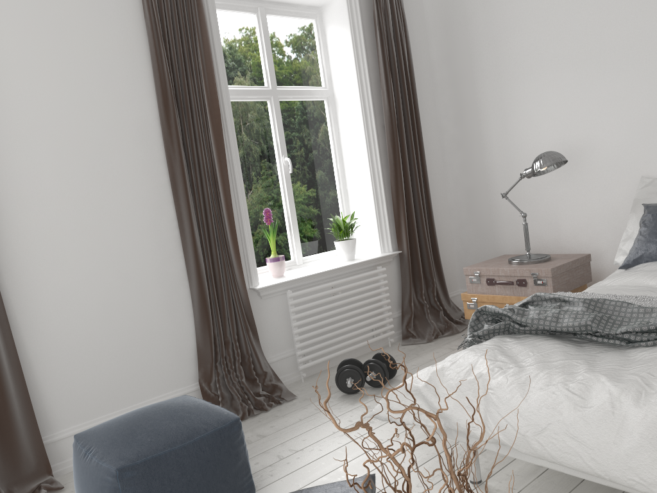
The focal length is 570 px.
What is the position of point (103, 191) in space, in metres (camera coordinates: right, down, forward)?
(-1.19, -0.29, 3.00)

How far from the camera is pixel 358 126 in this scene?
430cm

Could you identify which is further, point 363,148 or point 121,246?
point 363,148

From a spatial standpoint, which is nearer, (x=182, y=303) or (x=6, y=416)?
(x=6, y=416)

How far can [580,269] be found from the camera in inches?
144

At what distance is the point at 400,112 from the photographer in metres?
4.28

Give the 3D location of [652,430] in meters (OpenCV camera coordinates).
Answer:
(0.87, 0.50, 1.54)

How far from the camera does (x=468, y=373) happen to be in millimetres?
2056

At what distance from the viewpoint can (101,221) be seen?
9.82ft

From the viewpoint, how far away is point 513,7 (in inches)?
160

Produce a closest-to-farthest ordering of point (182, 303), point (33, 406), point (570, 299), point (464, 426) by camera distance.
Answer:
point (464, 426), point (570, 299), point (33, 406), point (182, 303)

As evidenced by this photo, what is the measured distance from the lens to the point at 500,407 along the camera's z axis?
1886mm

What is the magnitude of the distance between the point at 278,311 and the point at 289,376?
17.2 inches

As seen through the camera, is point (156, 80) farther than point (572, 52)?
No

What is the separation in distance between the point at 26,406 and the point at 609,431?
2.48 meters

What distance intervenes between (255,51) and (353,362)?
7.44 ft

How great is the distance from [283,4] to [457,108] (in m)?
1.57

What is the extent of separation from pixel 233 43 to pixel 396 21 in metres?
1.25

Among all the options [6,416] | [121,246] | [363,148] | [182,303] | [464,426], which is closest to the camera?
[464,426]

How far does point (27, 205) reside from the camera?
9.09ft

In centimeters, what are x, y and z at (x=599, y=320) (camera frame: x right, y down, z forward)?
(100, 27, 209)

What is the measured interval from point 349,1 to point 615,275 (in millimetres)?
2650

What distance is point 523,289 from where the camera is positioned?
3594mm
